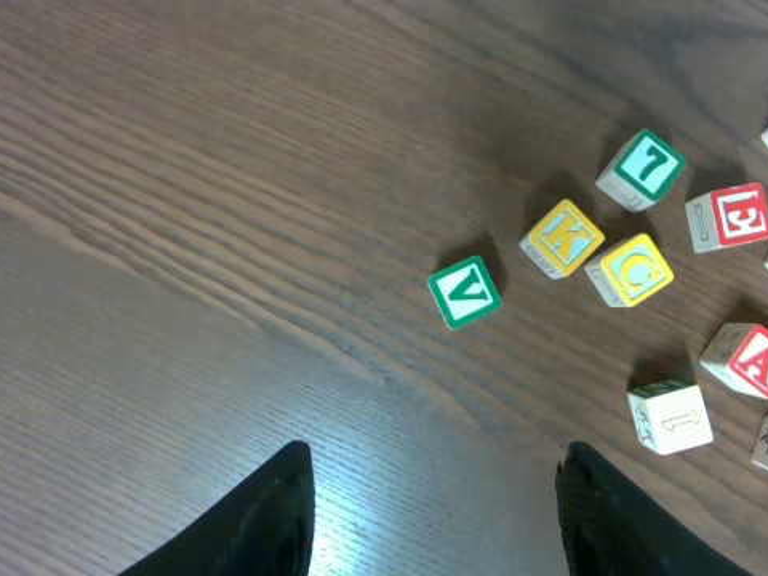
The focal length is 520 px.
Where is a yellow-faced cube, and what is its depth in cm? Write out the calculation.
Pixel: (562, 240)
Edges: (538, 264), (584, 218)
Size in pixels = sqrt((584 - 538)**2 + (264 - 218)**2) = 65 px
Actual size ~ 3.4 cm
Distance from the camera = focal length * actual size / size in pixels = 520 * 3.4 / 65 = 27.2 cm
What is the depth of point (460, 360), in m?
0.298
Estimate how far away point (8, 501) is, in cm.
29.2
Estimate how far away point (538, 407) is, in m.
0.297
